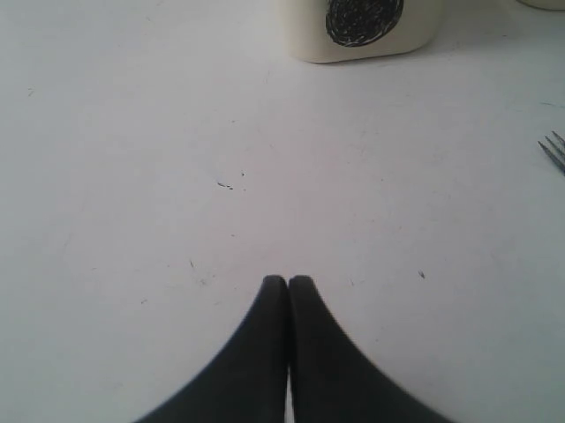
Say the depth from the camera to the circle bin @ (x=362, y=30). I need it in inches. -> 13.4 in.
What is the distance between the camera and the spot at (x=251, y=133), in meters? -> 0.348 m.
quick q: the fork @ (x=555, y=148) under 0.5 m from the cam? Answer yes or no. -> Yes.
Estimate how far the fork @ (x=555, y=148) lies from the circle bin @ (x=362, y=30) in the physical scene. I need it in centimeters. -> 16.6 cm.
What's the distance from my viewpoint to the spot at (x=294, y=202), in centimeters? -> 30.4 cm.
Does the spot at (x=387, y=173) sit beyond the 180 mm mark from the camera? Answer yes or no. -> Yes.
